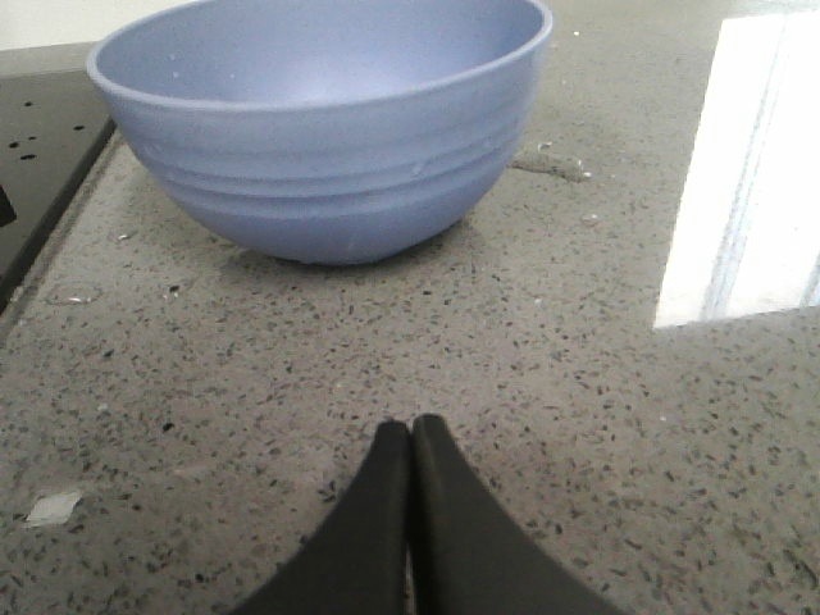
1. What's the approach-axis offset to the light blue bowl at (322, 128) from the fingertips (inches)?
2.4
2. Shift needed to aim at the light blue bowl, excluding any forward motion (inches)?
left: 0.9, then up: 2.2
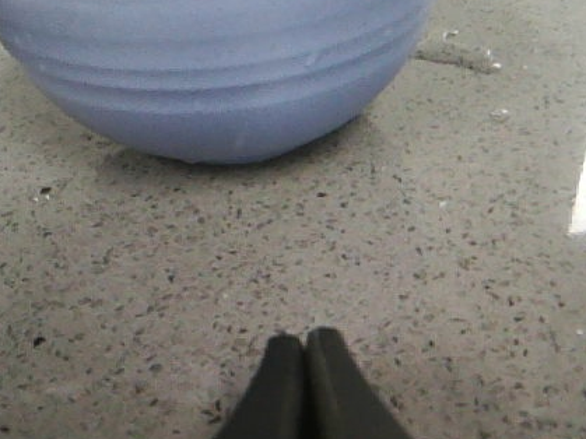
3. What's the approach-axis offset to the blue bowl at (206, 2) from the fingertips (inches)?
2.3
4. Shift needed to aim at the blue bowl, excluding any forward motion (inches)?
left: 0.9, then up: 2.3
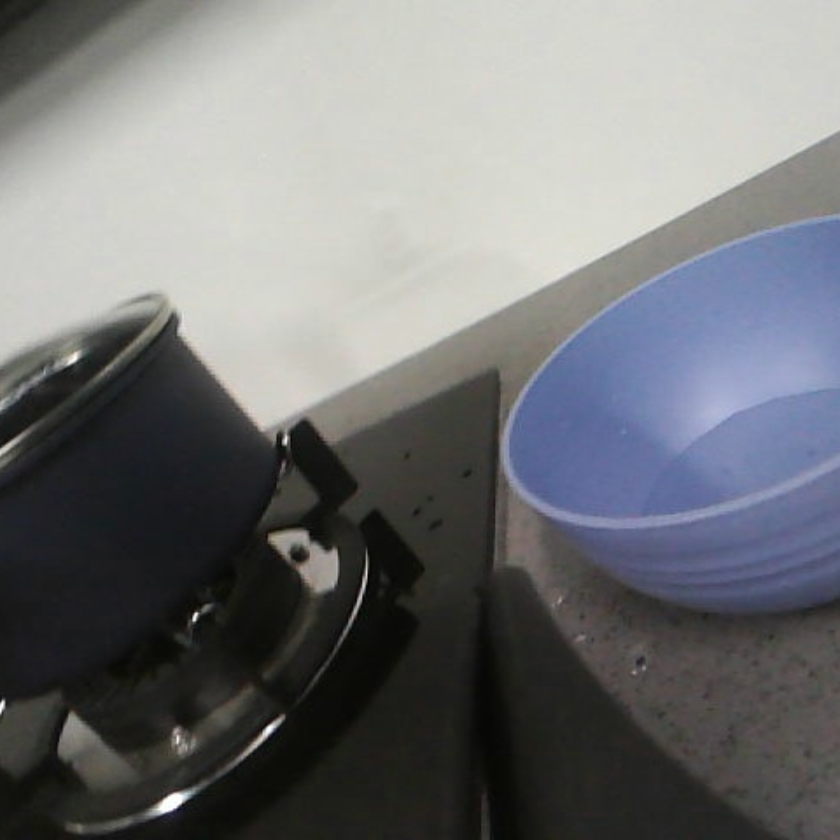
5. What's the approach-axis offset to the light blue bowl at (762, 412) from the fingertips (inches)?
7.9
